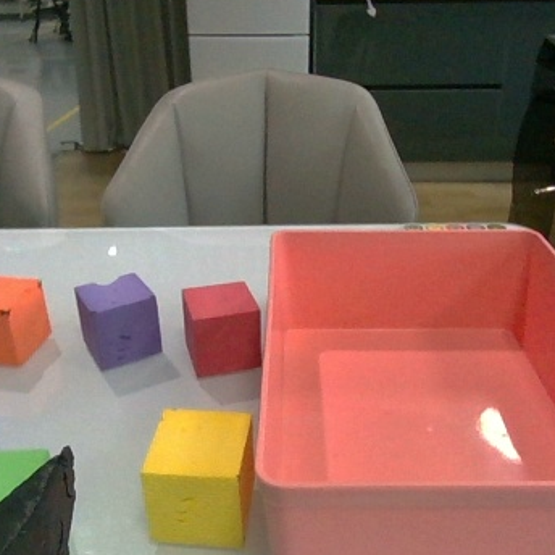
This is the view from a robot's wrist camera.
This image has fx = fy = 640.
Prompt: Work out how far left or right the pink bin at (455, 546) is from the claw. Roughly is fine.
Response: It's 9 centimeters to the right.

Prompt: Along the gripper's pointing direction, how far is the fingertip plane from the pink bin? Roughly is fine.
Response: I'd say 16 centimeters.

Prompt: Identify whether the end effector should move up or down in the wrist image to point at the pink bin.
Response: Down.

